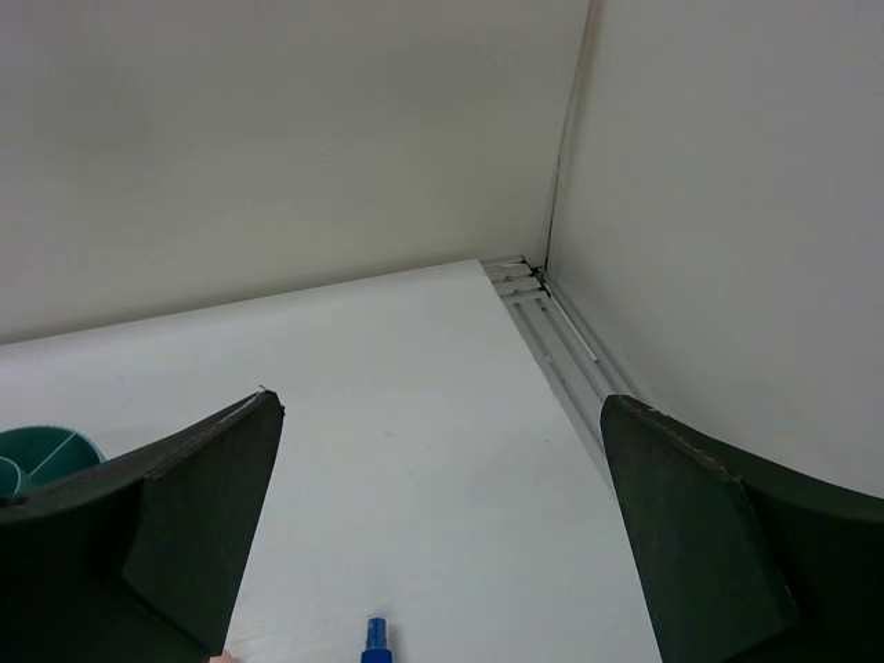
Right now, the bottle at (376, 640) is 30.7 centimetres from the gripper tips.
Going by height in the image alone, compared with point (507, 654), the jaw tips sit higher.
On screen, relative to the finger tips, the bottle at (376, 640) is lower.
